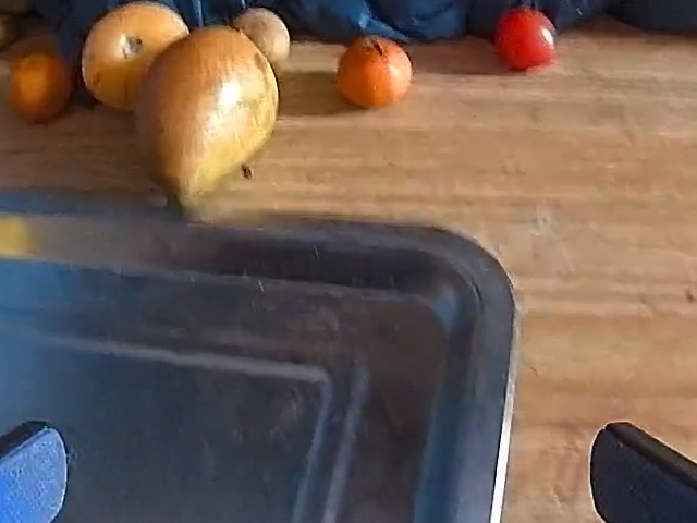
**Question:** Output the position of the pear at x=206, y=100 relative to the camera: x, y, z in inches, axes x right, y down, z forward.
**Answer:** (-1.7, -1.8, 11.0)

